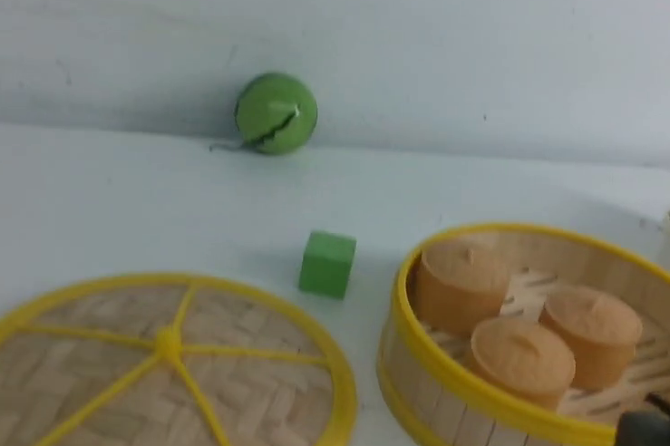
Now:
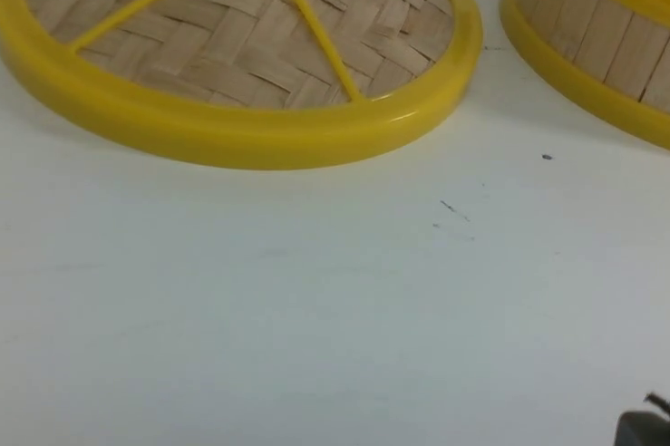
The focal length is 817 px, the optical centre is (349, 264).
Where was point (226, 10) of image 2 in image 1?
[143, 421]
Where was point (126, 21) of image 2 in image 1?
[62, 437]
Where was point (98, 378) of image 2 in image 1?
out of view
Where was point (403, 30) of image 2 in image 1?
[289, 417]
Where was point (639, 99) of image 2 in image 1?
out of view
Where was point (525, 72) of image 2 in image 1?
[394, 430]
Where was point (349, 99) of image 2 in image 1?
out of view
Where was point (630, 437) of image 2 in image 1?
on the gripper
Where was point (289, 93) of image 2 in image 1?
out of view
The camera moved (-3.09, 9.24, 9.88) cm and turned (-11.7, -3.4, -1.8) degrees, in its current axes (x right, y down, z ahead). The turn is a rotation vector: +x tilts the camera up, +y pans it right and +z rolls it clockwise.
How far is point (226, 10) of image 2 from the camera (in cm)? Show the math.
Match in image 1: (143, 421)
Lens distortion: small
Corrected for the turn = (143, 421) rotated by (11.7, 3.4, 1.8) degrees = (195, 246)
Shift in y = 246 - 10 = 236 px
Pixels from centre = 246 - 264 = -18 px
Depth = (focal length * move down - pixels from centre * move ahead) / shift = (817 * 9.24 - (-18) * 9.88) / 236 = (7549.08 - (-177.84)) / 236 = 7726.92 / 236 = 32.7 cm
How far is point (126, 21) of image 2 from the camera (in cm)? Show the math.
Match in image 1: (62, 437)
Lens distortion: small
Corrected for the turn = (62, 437) rotated by (11.7, 3.4, 1.8) degrees = (118, 258)
Shift in y = 258 - 21 = 237 px
Pixels from centre = 258 - 264 = -6 px
Depth = (focal length * move down - pixels from centre * move ahead) / shift = (817 * 9.24 - (-6) * 9.88) / 237 = (7549.08 - (-59.28)) / 237 = 7608.36 / 237 = 32.1 cm
